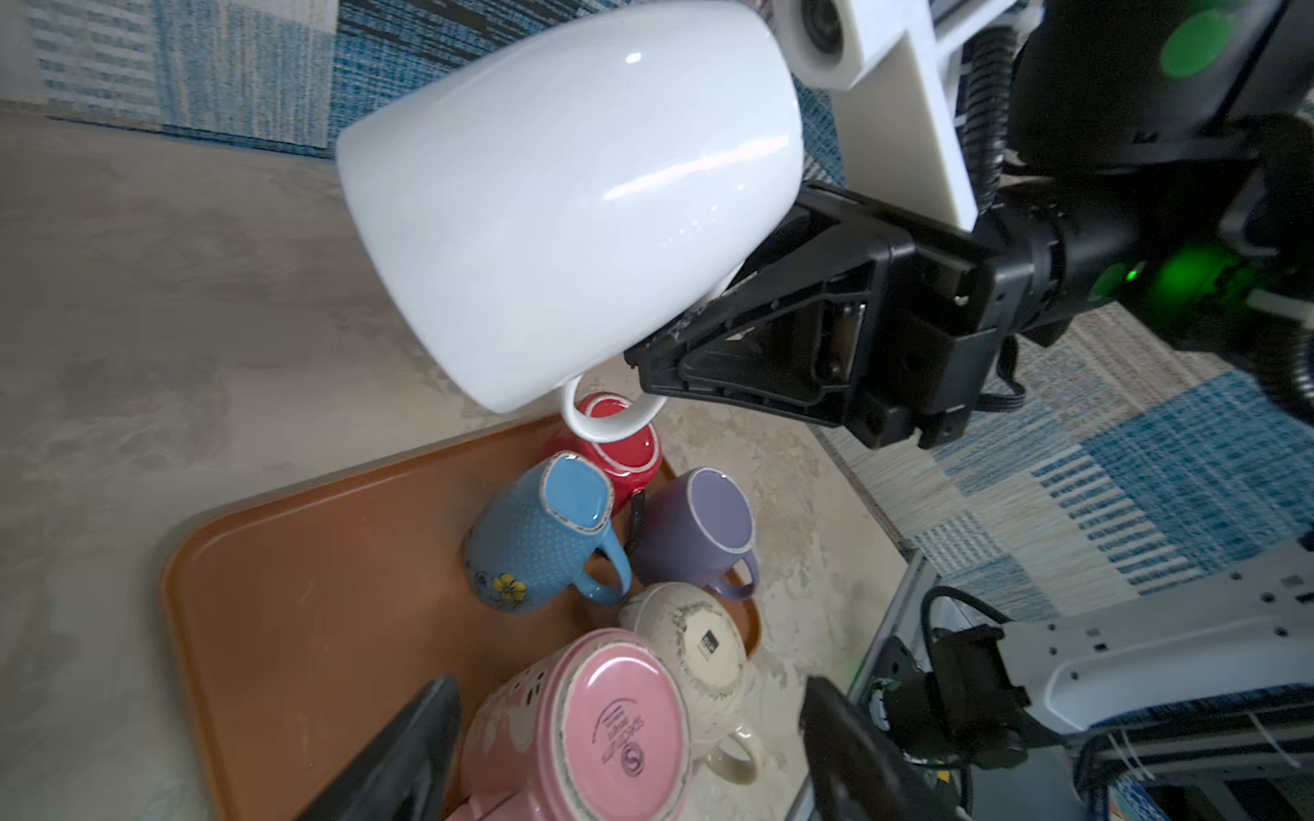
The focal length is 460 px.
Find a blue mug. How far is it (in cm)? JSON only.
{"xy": [531, 542], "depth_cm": 28.5}
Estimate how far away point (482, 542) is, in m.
0.31
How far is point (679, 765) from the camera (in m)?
0.22
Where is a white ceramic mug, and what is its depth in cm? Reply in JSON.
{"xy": [673, 614], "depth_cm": 30.5}
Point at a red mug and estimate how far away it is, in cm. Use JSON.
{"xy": [627, 460], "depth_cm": 35.9}
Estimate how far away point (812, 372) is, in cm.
16.6
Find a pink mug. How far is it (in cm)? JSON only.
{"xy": [577, 739], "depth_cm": 20.4}
